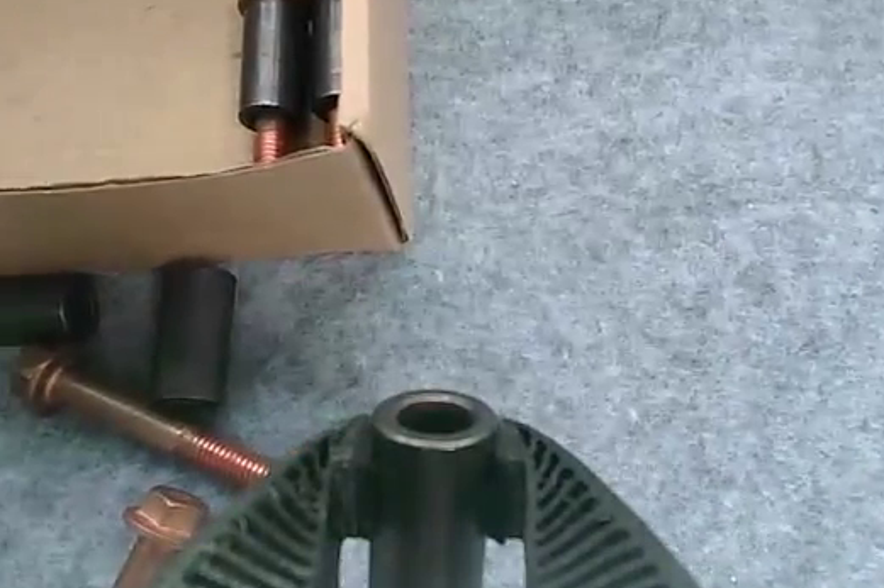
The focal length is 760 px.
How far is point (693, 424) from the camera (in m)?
0.195
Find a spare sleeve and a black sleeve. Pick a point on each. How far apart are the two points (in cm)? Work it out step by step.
Spare sleeve: pixel (192, 339), depth ≈ 19.1 cm
Black sleeve: pixel (423, 565), depth ≈ 11.7 cm
Difference across the image ≈ 7.4 cm
Depth difference = 19.1 − 11.7 = 7.4 cm
Distance = √(difference across the image² + depth difference²) = √(7.4² + 7.4²) = 10.5 cm
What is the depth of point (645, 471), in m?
0.193
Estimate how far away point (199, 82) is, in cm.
22.4
